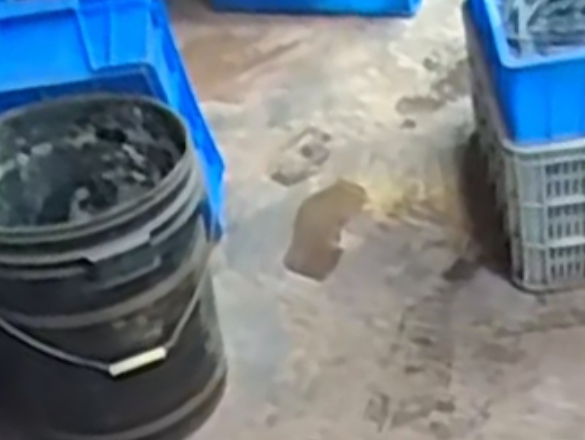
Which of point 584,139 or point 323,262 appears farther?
point 323,262

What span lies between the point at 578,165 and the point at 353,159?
798 mm

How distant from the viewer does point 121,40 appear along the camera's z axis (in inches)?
77.38

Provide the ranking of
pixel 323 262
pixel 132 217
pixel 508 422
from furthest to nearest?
pixel 323 262 → pixel 508 422 → pixel 132 217

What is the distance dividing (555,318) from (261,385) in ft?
1.66

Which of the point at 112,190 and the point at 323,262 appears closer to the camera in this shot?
the point at 112,190

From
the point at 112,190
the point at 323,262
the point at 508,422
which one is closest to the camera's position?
the point at 508,422

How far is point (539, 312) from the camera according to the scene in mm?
2100

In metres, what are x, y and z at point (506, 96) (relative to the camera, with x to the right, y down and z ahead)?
(0.338, -0.195, 1.948)

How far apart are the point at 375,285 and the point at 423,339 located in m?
0.21

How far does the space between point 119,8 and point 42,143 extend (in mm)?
250

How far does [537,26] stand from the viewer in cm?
232.5

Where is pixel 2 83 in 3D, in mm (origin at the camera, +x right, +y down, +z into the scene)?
(-453, -214, 1991)

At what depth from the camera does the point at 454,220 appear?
238.8 centimetres

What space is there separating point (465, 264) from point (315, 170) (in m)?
0.52

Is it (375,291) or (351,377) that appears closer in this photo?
(351,377)

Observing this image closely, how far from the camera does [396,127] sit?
283.9 cm

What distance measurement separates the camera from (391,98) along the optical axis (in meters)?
2.96

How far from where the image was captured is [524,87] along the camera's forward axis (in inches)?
73.90

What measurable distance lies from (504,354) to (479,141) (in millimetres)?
593

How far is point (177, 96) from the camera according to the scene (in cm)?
206.4

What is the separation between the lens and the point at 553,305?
83.03 inches

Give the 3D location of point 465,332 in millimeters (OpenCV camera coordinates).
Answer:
(289, 188, 2076)
